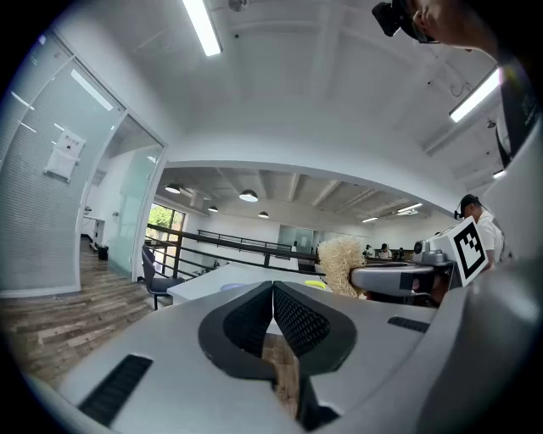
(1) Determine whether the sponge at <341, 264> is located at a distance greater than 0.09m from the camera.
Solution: Yes.
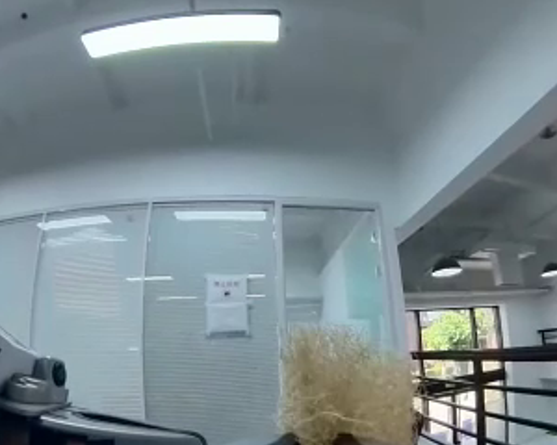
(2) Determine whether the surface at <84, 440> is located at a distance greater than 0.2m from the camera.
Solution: No.
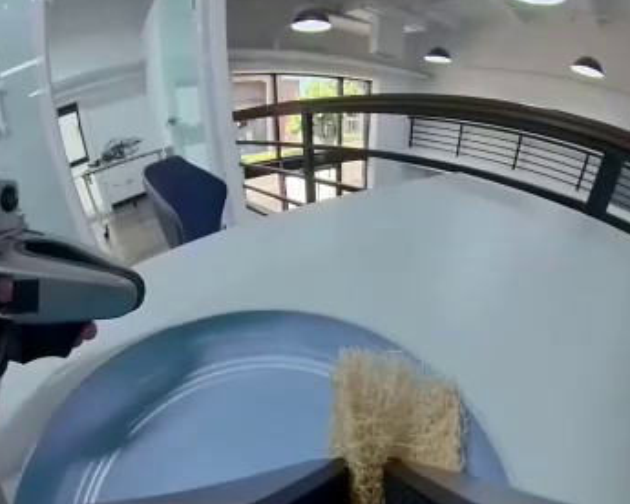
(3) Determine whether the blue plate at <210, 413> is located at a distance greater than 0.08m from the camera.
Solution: Yes.
